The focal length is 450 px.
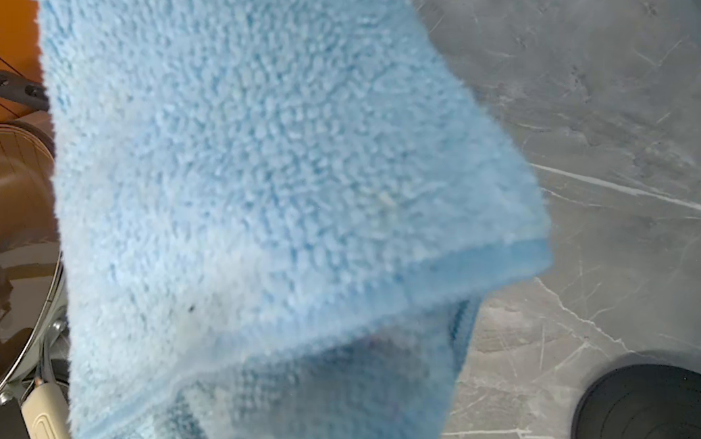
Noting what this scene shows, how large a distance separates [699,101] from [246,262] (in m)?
0.473

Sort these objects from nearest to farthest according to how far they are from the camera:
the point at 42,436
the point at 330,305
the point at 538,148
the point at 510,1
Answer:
the point at 330,305
the point at 42,436
the point at 538,148
the point at 510,1

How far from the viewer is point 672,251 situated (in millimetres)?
390

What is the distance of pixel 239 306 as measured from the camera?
0.061 m

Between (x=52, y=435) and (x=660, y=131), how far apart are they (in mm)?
533

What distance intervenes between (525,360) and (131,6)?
0.380m

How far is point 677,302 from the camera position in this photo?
1.247ft

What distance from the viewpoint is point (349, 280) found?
59 millimetres

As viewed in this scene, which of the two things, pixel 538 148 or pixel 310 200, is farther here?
pixel 538 148

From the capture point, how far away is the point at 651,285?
0.386 meters

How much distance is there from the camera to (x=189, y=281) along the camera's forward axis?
65 millimetres

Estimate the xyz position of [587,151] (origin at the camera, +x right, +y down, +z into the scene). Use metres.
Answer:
(0.196, -0.056, 0.424)

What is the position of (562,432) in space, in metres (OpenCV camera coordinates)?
(0.143, 0.137, 0.368)

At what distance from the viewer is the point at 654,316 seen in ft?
1.246

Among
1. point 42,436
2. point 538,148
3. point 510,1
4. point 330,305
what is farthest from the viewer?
point 510,1

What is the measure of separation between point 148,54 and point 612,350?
0.394m

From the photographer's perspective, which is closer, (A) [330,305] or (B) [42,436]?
(A) [330,305]

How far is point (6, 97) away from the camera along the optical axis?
0.438 m

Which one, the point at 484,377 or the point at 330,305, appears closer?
the point at 330,305

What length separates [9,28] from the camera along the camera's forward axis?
1.559ft

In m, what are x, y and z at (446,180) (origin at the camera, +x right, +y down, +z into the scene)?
(0.012, -0.005, 0.063)

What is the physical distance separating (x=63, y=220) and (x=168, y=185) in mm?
28
